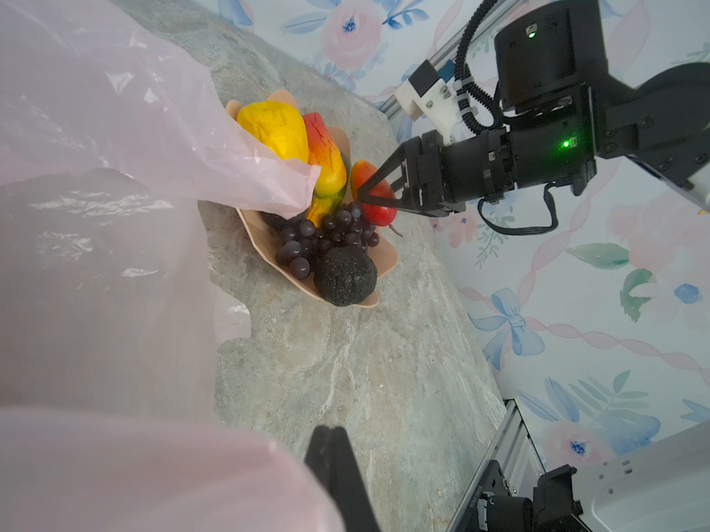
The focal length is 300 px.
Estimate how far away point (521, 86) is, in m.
0.251
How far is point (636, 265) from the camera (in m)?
0.540
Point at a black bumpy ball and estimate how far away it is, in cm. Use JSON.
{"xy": [346, 276], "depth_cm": 28.3}
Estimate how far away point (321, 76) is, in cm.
63.1
